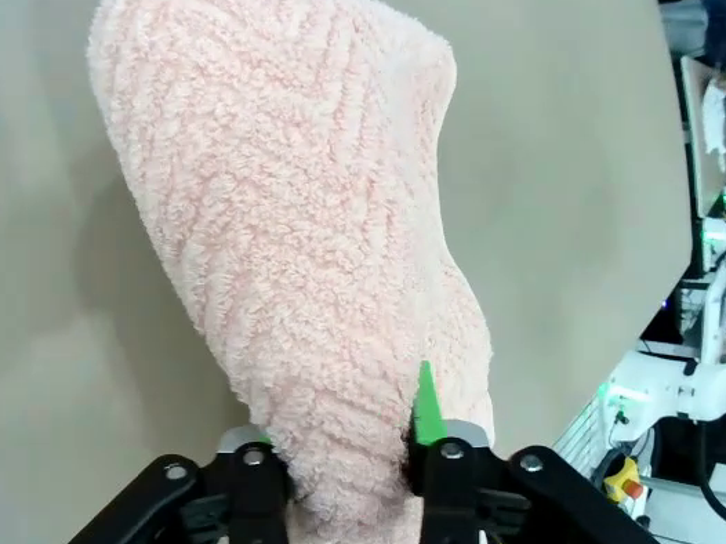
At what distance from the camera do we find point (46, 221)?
17.4 centimetres

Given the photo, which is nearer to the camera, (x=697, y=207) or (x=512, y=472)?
(x=512, y=472)

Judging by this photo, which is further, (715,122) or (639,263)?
(715,122)

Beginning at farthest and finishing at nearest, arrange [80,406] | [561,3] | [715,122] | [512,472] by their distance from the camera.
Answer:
[715,122] → [561,3] → [80,406] → [512,472]

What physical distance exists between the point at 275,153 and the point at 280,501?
7.4cm

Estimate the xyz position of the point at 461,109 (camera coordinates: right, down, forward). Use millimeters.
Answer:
(72, -117, 345)

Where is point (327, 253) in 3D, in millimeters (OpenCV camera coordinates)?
(-8, -4, 111)

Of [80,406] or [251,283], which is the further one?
[80,406]

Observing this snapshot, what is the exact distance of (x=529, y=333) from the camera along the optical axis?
0.43 meters

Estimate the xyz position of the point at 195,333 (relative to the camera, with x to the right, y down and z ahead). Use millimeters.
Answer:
(-78, 29, 222)

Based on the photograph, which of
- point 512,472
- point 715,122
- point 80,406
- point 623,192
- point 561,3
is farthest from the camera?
point 715,122

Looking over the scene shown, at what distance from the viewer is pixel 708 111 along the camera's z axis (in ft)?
5.33

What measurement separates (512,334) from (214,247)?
34.3cm

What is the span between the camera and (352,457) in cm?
11.8

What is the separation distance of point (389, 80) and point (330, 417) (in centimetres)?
8.3

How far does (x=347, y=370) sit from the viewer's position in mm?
114

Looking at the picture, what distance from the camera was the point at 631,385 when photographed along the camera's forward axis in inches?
34.65

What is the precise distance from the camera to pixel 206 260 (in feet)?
0.35

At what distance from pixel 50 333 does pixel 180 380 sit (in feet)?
0.21

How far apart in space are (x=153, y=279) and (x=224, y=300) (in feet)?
0.38

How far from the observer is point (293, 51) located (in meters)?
0.10

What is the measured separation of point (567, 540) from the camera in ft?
0.29
